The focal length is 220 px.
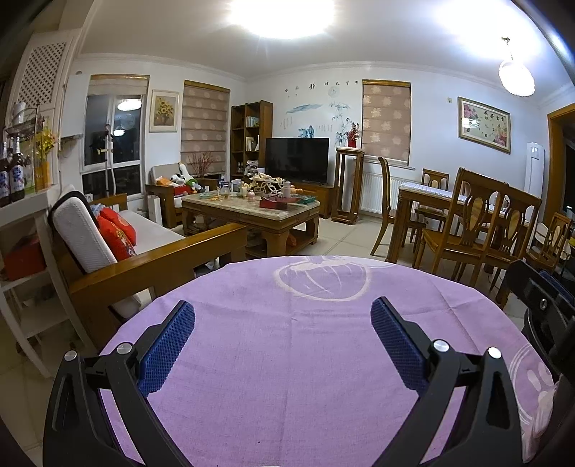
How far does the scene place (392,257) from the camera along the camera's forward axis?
2.017m

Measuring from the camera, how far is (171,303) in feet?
1.022

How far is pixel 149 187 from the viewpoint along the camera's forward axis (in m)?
3.046

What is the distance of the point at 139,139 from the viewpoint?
2850 mm

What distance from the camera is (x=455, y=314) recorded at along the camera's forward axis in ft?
0.907

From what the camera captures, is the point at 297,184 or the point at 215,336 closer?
the point at 215,336

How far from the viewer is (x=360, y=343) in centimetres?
25.5

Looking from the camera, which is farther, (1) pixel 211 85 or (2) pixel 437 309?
(1) pixel 211 85

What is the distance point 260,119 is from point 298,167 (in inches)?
54.15

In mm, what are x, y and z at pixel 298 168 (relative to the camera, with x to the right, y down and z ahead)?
(279, -1296, 3761)

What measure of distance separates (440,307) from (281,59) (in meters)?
4.561

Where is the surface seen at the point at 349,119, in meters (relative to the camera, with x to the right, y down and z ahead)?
(1.185, -2.177, 3.384)

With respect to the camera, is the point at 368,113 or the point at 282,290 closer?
the point at 282,290

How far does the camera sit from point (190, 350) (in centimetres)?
23.5

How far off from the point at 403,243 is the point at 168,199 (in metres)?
3.256

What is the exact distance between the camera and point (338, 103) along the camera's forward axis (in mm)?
3392

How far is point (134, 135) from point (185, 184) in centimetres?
128.2

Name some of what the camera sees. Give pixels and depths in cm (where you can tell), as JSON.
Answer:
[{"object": "wooden sofa", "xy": [155, 259]}, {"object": "cluttered coffee table", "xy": [252, 212], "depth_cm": 194.9}, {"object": "purple cloth", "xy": [288, 359], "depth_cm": 23.5}]
